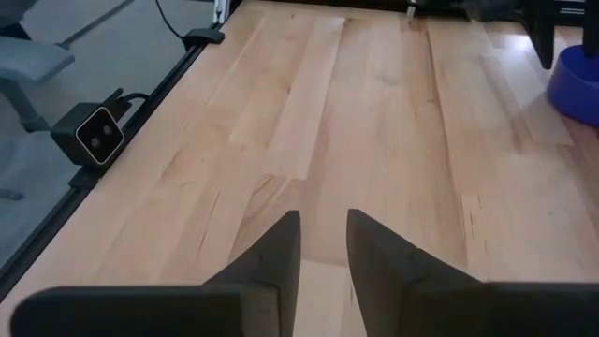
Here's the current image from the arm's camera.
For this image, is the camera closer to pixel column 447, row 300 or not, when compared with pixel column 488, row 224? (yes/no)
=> yes
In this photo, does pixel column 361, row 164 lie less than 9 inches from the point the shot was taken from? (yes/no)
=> no
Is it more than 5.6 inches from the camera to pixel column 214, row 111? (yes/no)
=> yes
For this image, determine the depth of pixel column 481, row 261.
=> about 9.3 inches
